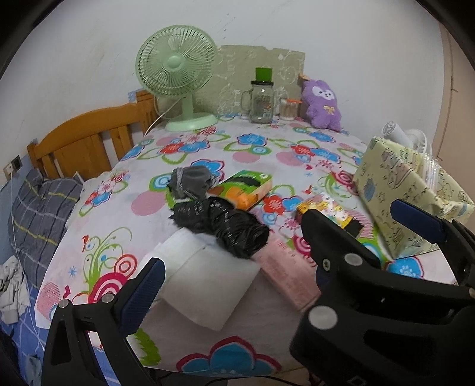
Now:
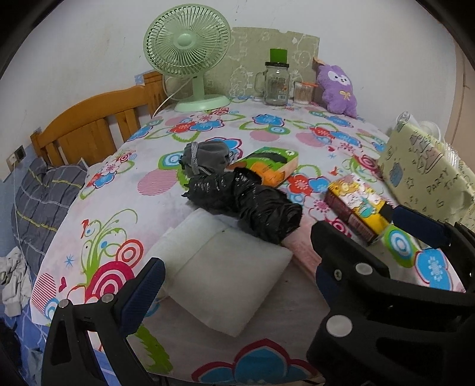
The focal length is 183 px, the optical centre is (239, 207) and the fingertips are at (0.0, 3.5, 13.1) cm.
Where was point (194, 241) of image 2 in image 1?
[180, 255]
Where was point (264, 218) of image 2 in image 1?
[233, 238]
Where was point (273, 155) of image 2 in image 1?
[248, 179]
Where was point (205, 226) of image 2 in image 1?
[189, 242]
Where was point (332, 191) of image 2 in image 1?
[300, 211]
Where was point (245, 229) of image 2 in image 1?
[222, 246]
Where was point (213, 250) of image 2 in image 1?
[197, 262]
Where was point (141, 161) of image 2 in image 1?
[134, 181]
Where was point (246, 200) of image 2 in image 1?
[219, 223]
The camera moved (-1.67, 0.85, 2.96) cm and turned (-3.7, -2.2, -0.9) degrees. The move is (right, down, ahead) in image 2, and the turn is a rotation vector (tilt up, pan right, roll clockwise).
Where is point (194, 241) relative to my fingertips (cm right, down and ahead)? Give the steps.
In image 1: (180, 255)
Lens distortion: small
Without the rotation = (180, 255) rotated by (3.7, 2.2, 0.9) degrees = (188, 241)
Disparity in x = 188 - 194 = -6 px, too small to triangulate
Estimated depth ≈ 12.7 cm
Right of the camera = (x - centre x) × depth / focal length = (194 - 239) × 12.7 / 183 = -3.1 cm
Down from the camera = (y - centre y) × depth / focal length = (241 - 207) × 12.7 / 183 = 2.4 cm
Offset = (right, down, depth) - fingertips = (-3.1, 2.4, 12.7) - (0.0, 3.5, 13.1) = (-3.1, -1.1, -0.4) cm
Between the fingers? maybe
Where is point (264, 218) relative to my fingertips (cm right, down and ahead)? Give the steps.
In image 1: (233, 238)
Lens distortion: small
Without the rotation = (233, 238) rotated by (3.7, 2.2, 0.9) degrees = (240, 226)
Disparity in x = 240 - 264 = -24 px
Pixels from centre = 240 - 239 = 1 px
Depth = (focal length × move right - pixels from centre × move ahead) / disparity = (183 × (-1.67) - 1 × 2.96) / (-24) = (-305.61 - 2.96) / (-24) = -308.57 / (-24) = 12.9 cm
Right of the camera = (x - centre x) × depth / focal length = (264 - 239) × 12.9 / 183 = 1.8 cm
Down from the camera = (y - centre y) × depth / focal length = (218 - 207) × 12.9 / 183 = 0.8 cm
Offset = (right, down, depth) - fingertips = (1.8, 0.8, 12.9) - (0.0, 3.5, 13.1) = (1.8, -2.7, -0.2) cm
Between the fingers? no
